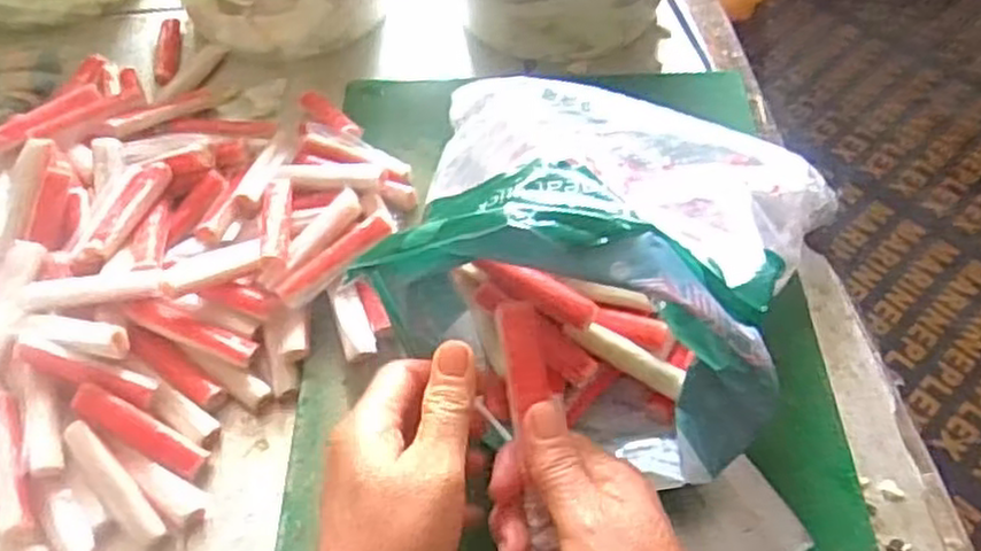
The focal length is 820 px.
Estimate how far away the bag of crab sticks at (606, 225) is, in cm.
48.2
